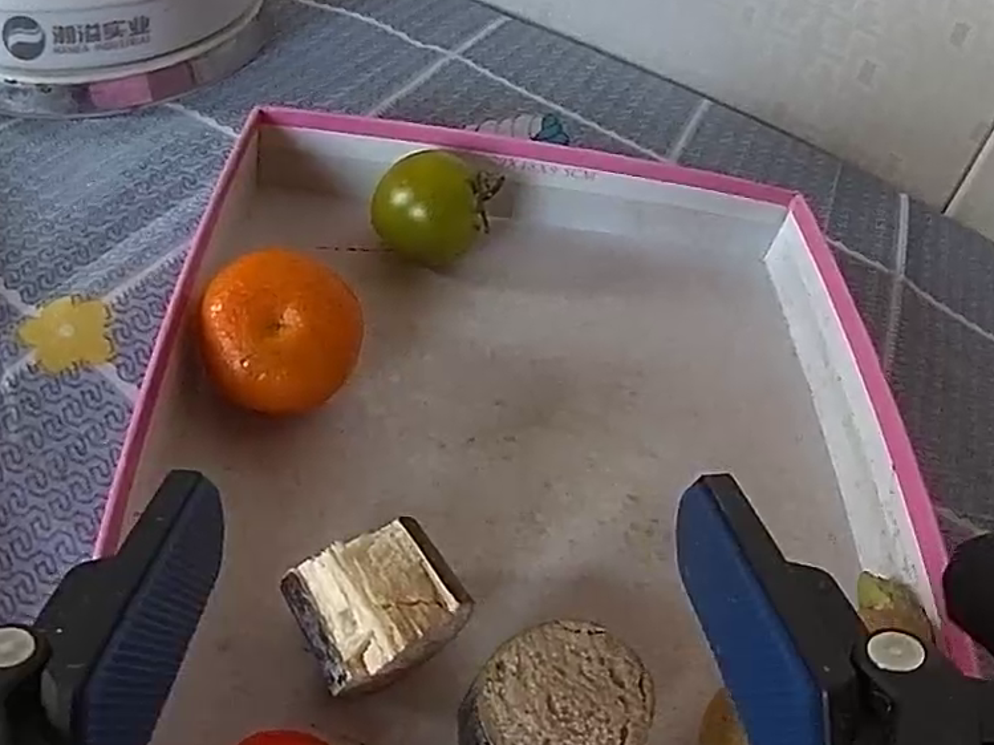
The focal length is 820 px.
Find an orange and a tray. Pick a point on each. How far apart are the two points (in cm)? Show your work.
Orange: pixel (280, 320), depth ~ 18.5 cm
Tray: pixel (649, 326), depth ~ 24.6 cm
Gap across the image ~ 10.1 cm
Depth gap = 24.6 - 18.5 = 6.1 cm
Straight-line distance = sqrt(gap across the image**2 + depth gap**2) = sqrt(10.1**2 + 6.1**2) = 11.8 cm
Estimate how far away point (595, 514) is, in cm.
19.5
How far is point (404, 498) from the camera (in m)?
0.190
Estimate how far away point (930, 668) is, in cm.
6.8
